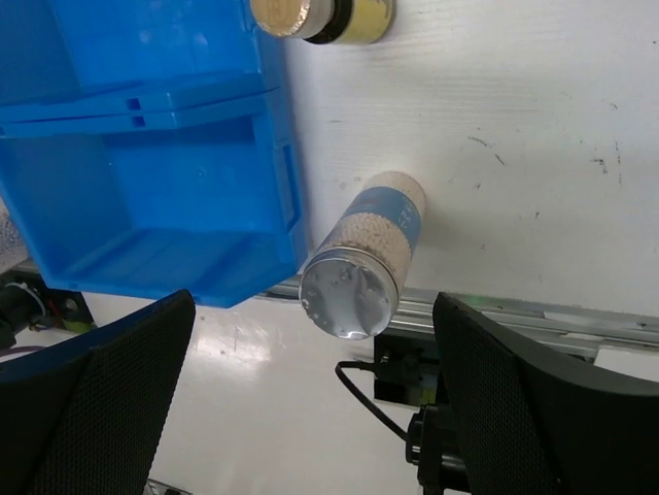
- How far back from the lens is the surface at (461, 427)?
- ~0.12 m.
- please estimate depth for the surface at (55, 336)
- ~0.64 m.
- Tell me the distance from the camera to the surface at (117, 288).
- ~0.36 m.
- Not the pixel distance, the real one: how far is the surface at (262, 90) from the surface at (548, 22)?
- ~0.20 m.
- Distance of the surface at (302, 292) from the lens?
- ~0.24 m.
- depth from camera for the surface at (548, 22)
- ~0.26 m.
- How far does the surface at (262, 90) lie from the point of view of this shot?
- ~0.29 m.
